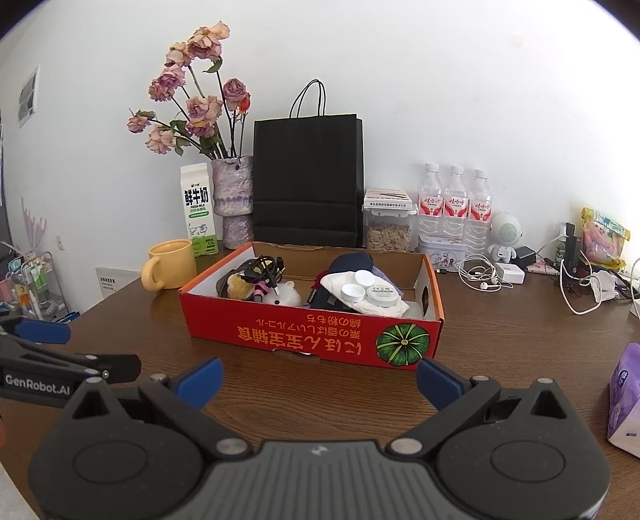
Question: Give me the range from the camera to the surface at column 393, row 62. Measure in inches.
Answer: 21.9 in.

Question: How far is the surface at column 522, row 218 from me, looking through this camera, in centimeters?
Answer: 62.1 cm.

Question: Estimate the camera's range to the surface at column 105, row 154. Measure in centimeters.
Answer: 87.5 cm.

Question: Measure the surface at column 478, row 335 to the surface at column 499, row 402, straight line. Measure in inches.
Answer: 14.0 in.

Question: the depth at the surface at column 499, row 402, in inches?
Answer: 2.9 in.

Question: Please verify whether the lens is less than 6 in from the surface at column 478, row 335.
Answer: No.

